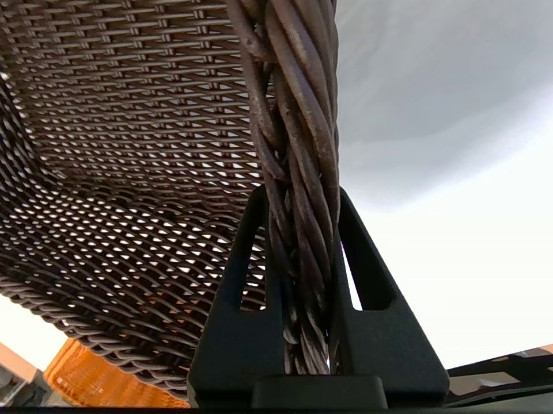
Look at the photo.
Input: Work out how far pixel (476,94) is from the camera's viewpoint. I need it in cm.
Output: 23.3
Input: In this picture, how far from the camera is pixel (383,39), in cm?
Output: 23.3
Input: From where this photo was taken, how far away is pixel (404,173), in cm?
Output: 27.7
Input: How far is pixel (529,191) from where the picture was taken, in cm?
Output: 25.2
Input: Identify the one closer to the camera: pixel (530,117) or pixel (444,253).
Output: pixel (530,117)
Input: What's the camera's distance to pixel (413,91), in cm?
Output: 24.4
Input: Say how far pixel (413,91) is from pixel (530,117). I need it in cm.
Output: 6.9
